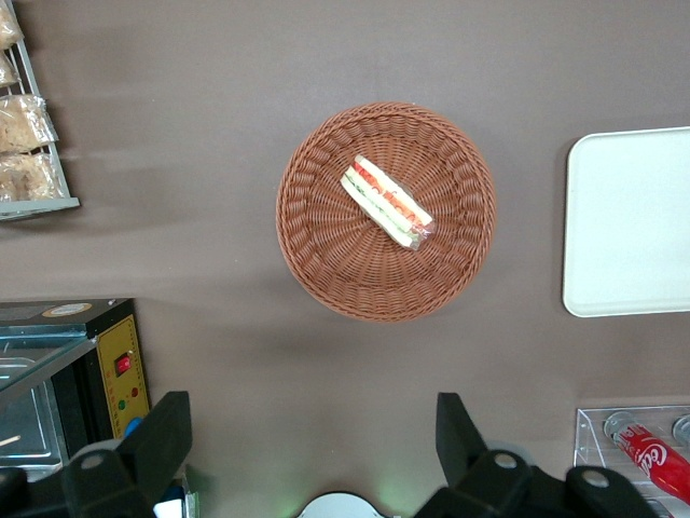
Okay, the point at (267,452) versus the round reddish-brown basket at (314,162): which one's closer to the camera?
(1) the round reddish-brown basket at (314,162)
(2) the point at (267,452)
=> (1) the round reddish-brown basket at (314,162)
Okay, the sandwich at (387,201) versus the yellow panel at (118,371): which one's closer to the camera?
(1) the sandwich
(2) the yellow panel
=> (1) the sandwich
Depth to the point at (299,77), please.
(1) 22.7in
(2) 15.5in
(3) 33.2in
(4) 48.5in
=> (1) 22.7in
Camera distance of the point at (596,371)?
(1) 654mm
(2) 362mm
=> (1) 654mm
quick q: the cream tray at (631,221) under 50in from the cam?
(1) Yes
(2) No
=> (1) Yes
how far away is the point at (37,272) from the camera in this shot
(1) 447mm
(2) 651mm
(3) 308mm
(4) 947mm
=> (2) 651mm
